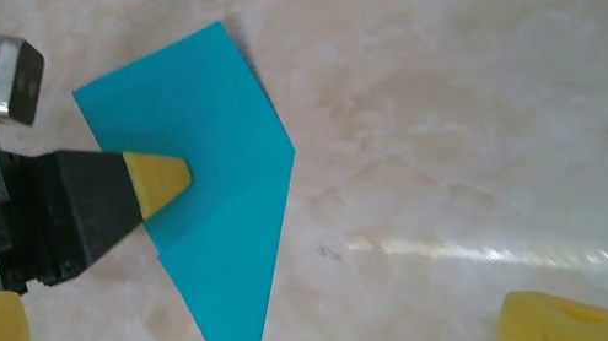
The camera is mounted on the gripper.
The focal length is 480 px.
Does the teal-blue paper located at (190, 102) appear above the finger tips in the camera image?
Yes

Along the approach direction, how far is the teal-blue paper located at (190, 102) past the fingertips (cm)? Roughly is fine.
Roughly 19cm

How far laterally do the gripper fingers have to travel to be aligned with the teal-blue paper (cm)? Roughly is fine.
Left 4cm

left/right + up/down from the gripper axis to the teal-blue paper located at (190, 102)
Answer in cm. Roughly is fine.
Left 4cm; down 3cm

